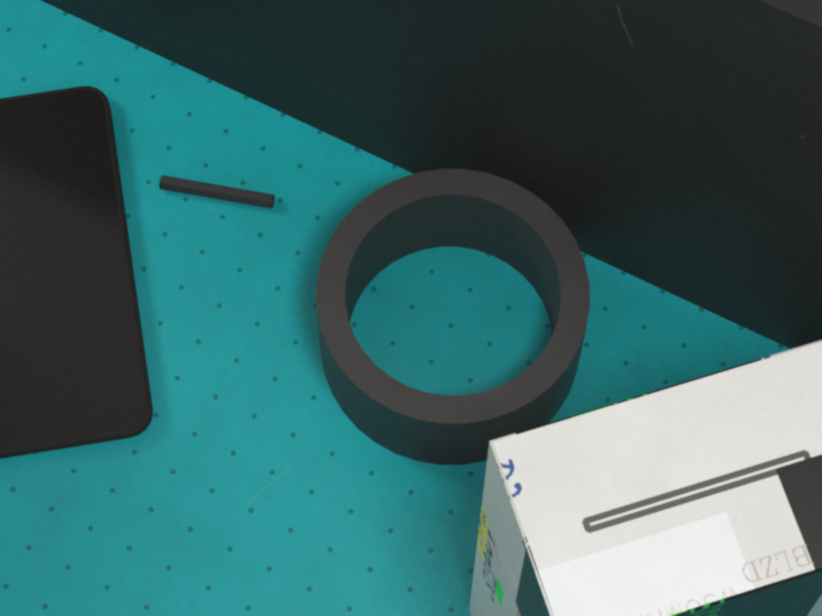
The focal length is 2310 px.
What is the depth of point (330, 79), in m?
0.84
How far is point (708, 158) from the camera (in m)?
0.75
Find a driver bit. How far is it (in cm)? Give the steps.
Position in the image: (217, 192)
Opposite edges: (159, 181), (273, 201)
Size in the image = √((273 - 159)² + (201 - 181)²) = 116 px
Physical size ≈ 4.4 cm
Depth = focal length × physical size / size in the image = 2310 × 4.4 / 116 = 87.6 cm
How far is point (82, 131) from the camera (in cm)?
87.8
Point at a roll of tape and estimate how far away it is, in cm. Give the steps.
Position in the image: (450, 222)
Opposite edges: (452, 169), (452, 464)
Size in the image = 464 - 169 = 295 px
Physical size ≈ 10.6 cm
Depth = focal length × physical size / size in the image = 2310 × 10.6 / 295 = 83.0 cm
